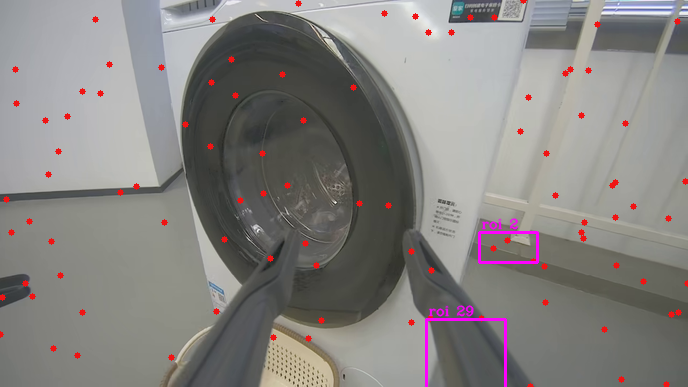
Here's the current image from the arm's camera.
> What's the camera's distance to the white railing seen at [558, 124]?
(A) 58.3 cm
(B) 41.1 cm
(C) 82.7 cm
C
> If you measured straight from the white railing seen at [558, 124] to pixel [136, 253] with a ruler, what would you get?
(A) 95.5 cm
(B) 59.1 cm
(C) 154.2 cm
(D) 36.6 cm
C
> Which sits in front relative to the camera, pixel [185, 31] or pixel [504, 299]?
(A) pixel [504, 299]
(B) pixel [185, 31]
B
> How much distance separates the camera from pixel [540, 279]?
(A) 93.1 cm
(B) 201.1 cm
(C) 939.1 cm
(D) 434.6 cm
A
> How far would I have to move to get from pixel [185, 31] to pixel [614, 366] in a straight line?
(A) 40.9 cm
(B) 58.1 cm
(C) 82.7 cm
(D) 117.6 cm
D
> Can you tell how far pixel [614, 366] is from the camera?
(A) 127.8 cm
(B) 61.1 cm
B
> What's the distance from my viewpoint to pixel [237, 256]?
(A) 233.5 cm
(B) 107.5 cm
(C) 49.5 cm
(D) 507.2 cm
C
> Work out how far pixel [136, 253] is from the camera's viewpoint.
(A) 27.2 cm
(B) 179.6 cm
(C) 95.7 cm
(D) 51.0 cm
C
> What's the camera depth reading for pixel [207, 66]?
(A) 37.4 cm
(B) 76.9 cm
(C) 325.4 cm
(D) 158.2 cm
A
